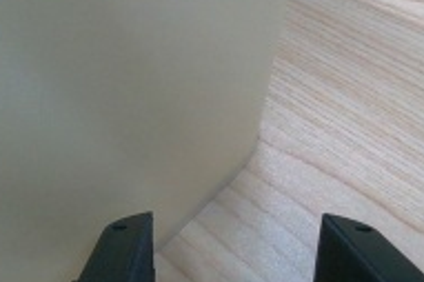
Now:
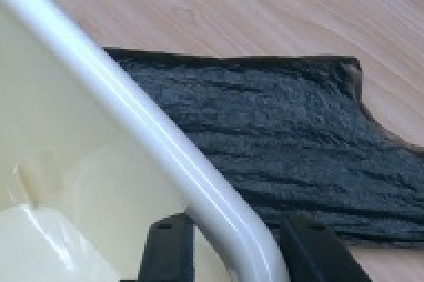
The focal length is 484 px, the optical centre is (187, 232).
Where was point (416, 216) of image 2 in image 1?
out of view
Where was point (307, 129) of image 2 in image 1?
out of view
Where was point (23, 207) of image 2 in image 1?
out of view
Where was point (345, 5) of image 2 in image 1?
out of view
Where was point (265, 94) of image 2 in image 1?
out of view
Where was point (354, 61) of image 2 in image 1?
out of view
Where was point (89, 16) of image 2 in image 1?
out of view
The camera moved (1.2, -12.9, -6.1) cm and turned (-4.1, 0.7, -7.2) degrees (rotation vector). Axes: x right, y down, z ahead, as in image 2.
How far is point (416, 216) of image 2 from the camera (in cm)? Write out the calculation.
Match in image 1: out of view, so can't triangulate
Depth ≈ 25.1 cm
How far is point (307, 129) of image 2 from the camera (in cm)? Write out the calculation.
Match in image 1: out of view, so can't triangulate
Depth ≈ 26.7 cm
